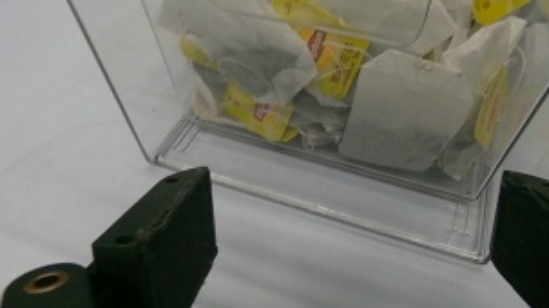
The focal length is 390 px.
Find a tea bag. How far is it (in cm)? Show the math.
Location: (412, 102)
Endpoints: (353, 98), (457, 128)
Size in the image = sqrt((457 - 353)^2 + (128 - 98)^2) = 108 px
Actual size: about 4.0 cm
Depth = focal length * actual size / size in the image = 390 * 4.0 / 108 = 14.4 cm
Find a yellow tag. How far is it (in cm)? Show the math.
Location: (265, 118)
Endpoints: (224, 103), (287, 124)
Size in the image = sqrt((287 - 224)^2 + (124 - 103)^2) = 66 px
Actual size: about 3.0 cm
Depth = focal length * actual size / size in the image = 390 * 3.0 / 66 = 17.7 cm
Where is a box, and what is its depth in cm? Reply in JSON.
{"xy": [356, 82], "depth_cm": 14.3}
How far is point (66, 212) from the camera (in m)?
0.17
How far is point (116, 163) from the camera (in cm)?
18.6
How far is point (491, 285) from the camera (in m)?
0.15
